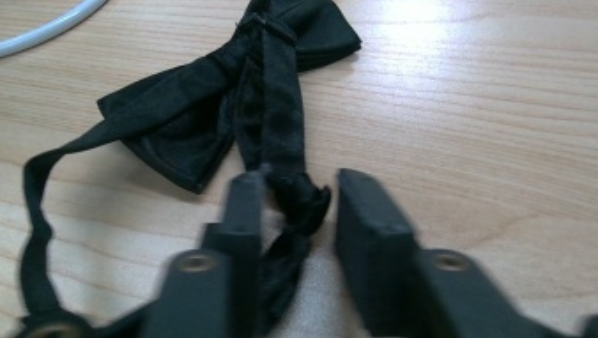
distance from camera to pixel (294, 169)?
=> The depth is 10.0 centimetres.
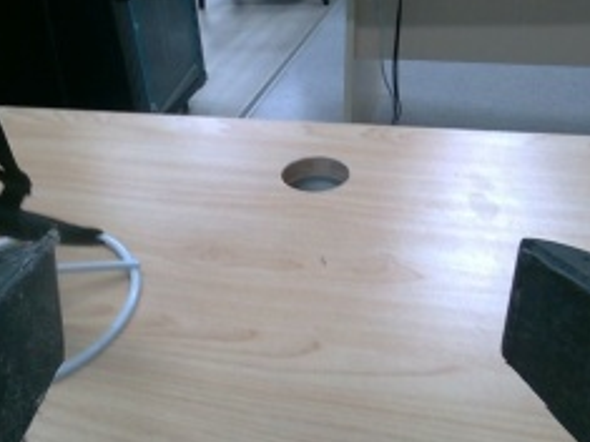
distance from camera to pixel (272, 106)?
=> The depth is 207.1 centimetres.
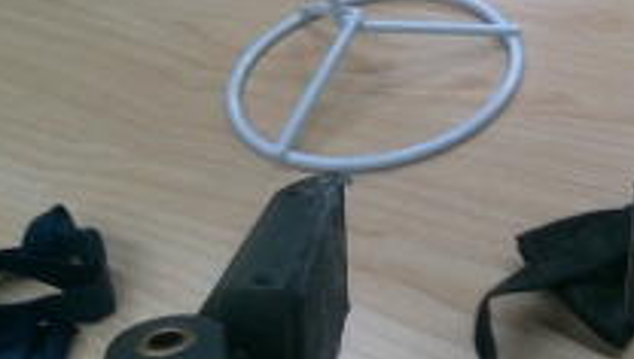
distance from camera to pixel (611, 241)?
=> The depth is 19.0 centimetres.
